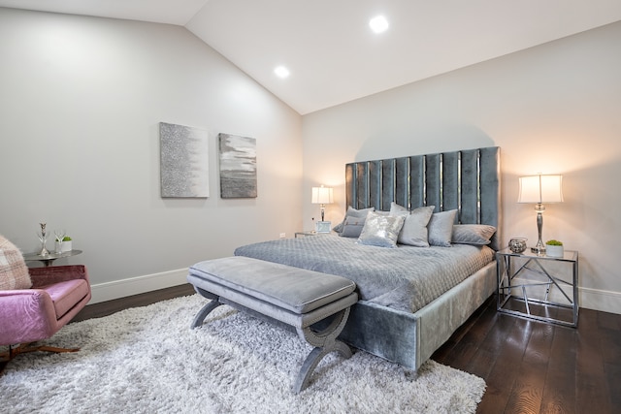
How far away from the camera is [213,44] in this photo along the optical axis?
399 cm

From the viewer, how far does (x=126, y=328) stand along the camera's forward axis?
8.00ft

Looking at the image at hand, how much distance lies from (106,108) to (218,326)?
265cm

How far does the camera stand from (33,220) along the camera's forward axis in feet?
9.26

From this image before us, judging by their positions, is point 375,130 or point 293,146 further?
point 293,146

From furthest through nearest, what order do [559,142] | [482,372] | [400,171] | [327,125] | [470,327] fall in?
[327,125] > [400,171] > [559,142] > [470,327] > [482,372]

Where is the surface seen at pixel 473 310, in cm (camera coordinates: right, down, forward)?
(139, 88, 248)

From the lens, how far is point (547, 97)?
9.64 ft

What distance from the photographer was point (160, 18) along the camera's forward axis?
136 inches

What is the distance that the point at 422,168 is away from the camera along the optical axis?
3.69m

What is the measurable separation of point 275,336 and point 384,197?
250cm

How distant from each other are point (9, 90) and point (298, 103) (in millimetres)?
3498

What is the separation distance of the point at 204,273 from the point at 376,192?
2657 millimetres

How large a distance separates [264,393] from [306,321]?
0.45 m

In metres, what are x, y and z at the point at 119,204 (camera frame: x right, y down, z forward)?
(-2.15, -0.03, 3.30)

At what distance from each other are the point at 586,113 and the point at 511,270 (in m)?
1.67

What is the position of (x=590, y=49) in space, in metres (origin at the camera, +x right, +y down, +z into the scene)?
(2.60, -1.46, 2.72)

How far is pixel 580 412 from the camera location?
146 cm

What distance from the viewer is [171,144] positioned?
3.64 meters

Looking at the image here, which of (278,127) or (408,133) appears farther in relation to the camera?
(278,127)

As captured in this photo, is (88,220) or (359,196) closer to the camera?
(88,220)

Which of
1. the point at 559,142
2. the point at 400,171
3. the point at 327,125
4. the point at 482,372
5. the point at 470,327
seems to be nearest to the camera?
the point at 482,372

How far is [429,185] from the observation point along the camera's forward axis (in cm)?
364
